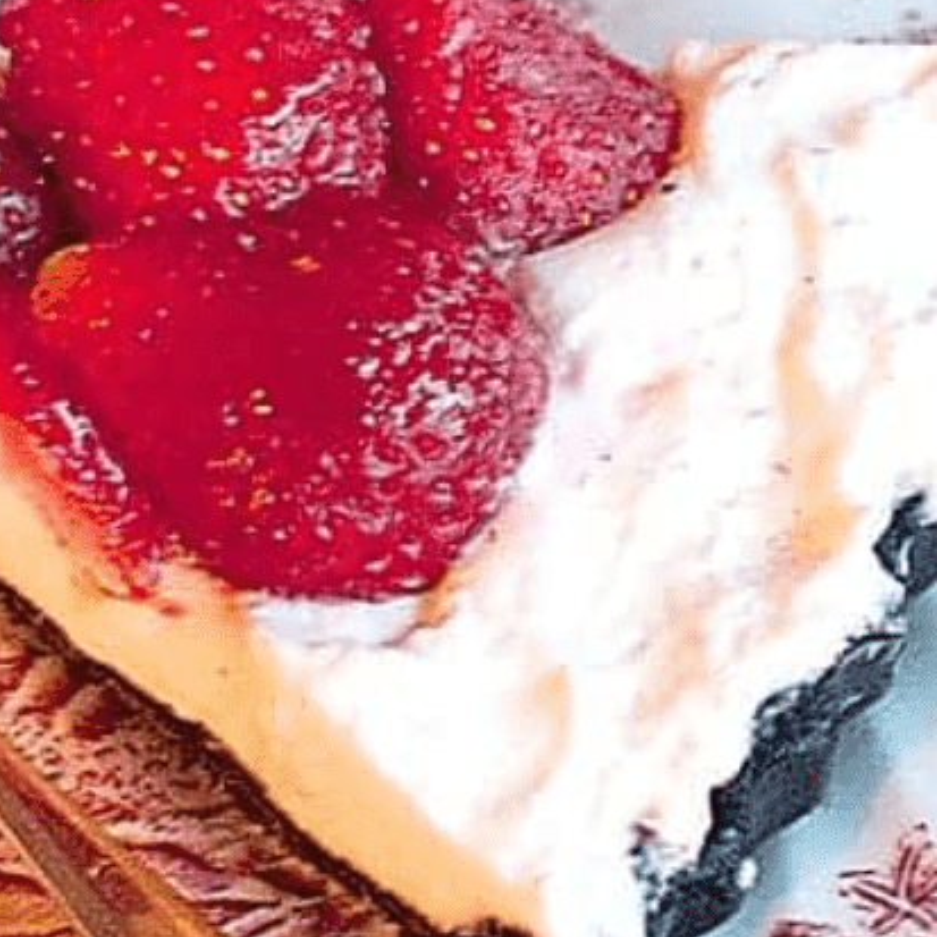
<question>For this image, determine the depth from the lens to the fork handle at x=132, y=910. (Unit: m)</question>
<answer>I'd estimate 0.446 m.</answer>
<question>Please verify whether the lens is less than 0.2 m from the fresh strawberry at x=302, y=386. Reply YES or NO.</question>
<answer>NO</answer>
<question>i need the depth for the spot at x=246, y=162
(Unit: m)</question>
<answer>0.478 m from the camera.</answer>
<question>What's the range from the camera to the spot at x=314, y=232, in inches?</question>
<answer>Roughly 18.5 in from the viewpoint.</answer>
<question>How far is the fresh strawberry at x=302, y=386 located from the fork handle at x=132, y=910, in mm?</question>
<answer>It comes to 52 mm.</answer>
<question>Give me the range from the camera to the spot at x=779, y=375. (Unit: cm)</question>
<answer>Close to 47.3 cm.</answer>
